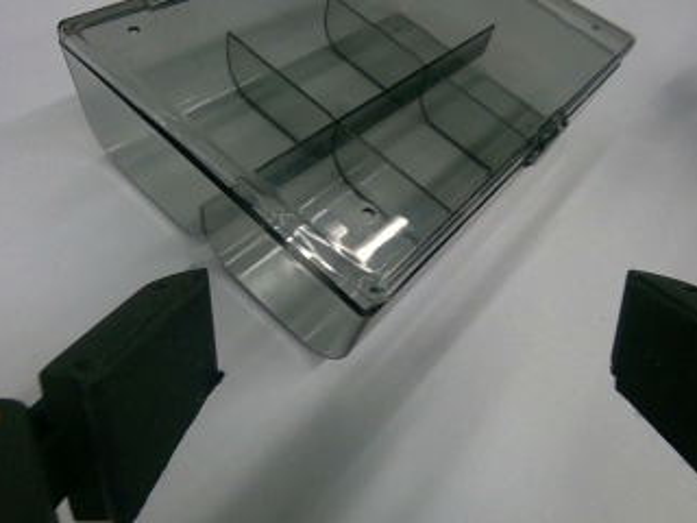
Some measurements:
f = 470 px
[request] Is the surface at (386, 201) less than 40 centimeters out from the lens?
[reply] Yes.
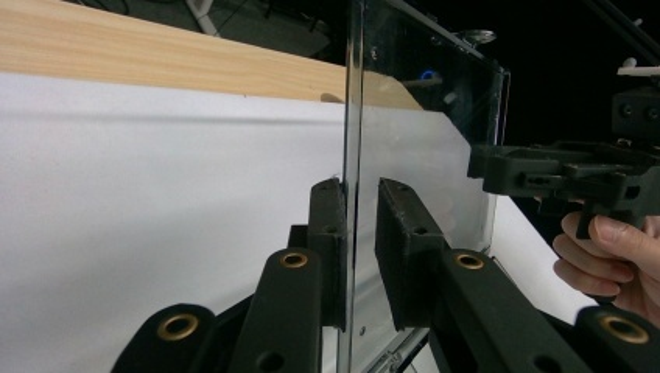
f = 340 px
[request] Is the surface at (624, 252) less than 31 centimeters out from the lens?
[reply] Yes.
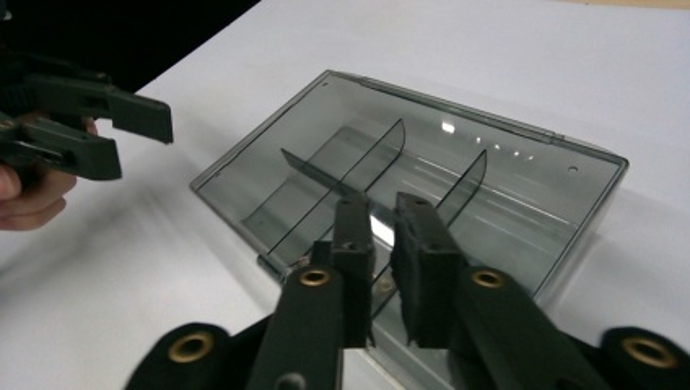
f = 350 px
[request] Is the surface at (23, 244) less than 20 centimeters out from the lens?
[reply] No.
